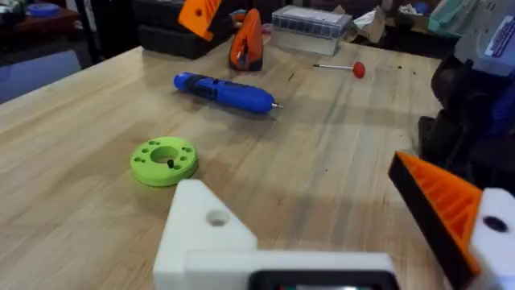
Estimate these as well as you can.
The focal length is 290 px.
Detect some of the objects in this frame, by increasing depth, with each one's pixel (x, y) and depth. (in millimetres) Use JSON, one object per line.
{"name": "green plastic ring", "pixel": [160, 161], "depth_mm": 420}
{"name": "blue electric screwdriver", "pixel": [253, 99], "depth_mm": 517}
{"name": "red handled screwdriver", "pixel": [357, 68], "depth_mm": 704}
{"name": "black tool case", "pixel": [159, 30], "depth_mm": 714}

